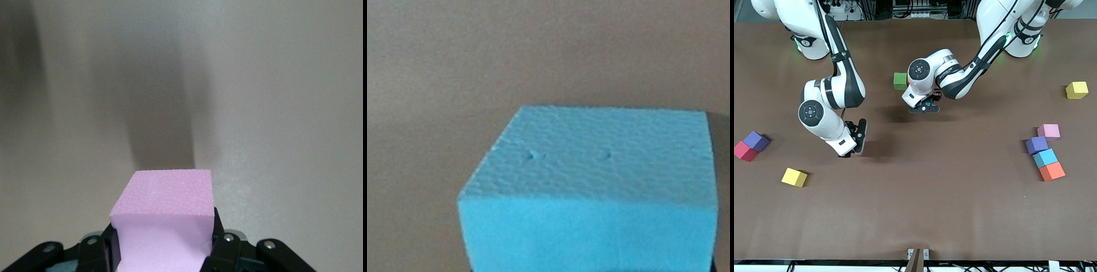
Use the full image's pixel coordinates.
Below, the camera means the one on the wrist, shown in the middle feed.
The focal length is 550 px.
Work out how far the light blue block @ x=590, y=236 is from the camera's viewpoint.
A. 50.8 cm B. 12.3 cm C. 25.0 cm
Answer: B.
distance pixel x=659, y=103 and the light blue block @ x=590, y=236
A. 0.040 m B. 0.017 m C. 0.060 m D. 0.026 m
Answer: C.
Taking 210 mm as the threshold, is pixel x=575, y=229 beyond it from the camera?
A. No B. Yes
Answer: A.
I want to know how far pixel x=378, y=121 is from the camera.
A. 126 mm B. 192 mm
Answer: B.
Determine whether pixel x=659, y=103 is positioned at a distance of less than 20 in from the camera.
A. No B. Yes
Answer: B.
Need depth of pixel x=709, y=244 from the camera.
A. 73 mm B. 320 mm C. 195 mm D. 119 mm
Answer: D.
